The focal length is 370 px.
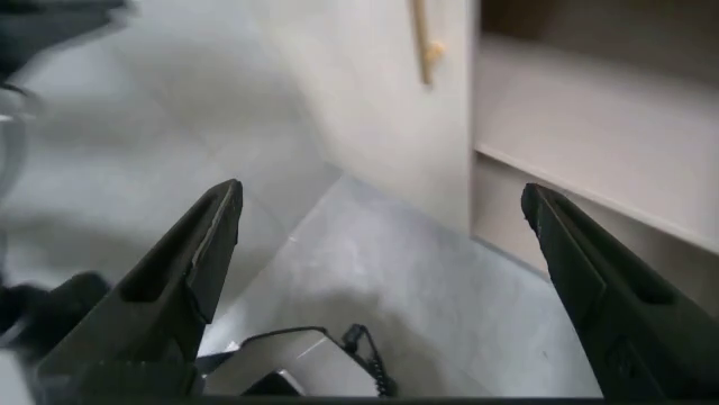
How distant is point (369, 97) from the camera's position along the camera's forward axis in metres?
0.518

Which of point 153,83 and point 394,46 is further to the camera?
point 153,83

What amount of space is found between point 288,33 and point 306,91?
0.378 feet

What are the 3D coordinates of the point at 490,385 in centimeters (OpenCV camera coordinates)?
(28.1, 39.1, 79.0)

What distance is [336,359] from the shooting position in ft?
2.561

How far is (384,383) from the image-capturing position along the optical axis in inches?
29.69

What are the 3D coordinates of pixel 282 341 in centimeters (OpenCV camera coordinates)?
(-16.4, 29.2, 78.0)

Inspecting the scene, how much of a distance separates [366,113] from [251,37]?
27.4 cm

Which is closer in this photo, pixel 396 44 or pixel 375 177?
pixel 396 44

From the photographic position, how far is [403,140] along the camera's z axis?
0.552 metres

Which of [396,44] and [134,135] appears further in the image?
[134,135]

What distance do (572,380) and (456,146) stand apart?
597 millimetres

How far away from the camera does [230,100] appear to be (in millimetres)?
695

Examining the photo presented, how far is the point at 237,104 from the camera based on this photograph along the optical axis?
0.711 m

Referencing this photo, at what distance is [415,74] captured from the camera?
42.4 cm

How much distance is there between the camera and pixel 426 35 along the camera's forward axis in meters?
0.365

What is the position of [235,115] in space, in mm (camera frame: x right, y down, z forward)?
(-246, -175, 725)

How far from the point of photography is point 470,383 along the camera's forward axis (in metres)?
0.802

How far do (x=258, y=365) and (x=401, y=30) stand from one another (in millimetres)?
674

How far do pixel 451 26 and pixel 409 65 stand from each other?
3.18 inches

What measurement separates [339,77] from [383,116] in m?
0.084
